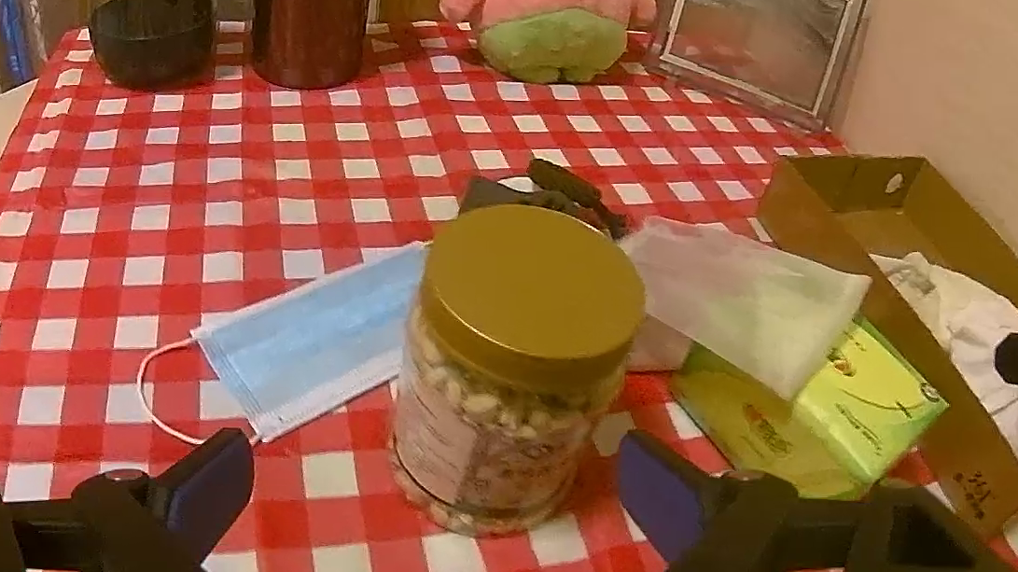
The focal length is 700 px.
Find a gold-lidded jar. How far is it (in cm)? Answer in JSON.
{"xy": [529, 309], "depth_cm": 26.5}
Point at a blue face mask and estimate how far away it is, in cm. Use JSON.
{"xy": [322, 342], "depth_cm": 41.1}
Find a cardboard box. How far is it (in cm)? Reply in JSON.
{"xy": [856, 208], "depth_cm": 57.2}
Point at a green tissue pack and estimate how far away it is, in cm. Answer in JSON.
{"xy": [829, 439], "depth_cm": 29.4}
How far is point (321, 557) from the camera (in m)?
0.312
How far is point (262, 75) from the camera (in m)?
0.633
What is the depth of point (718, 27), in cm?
67.7
